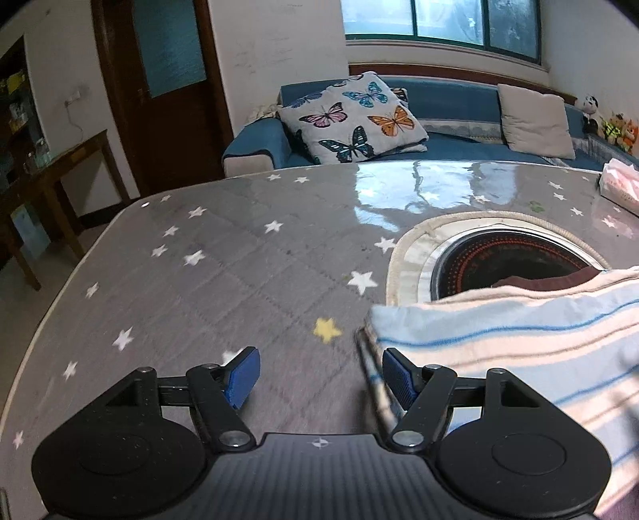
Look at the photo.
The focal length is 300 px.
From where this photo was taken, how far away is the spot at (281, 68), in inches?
57.7
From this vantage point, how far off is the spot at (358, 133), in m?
1.256
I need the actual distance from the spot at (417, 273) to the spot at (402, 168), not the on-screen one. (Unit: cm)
25.3
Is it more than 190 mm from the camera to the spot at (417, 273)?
Yes
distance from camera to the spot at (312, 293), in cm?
25.7
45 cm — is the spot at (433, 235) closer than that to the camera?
Yes
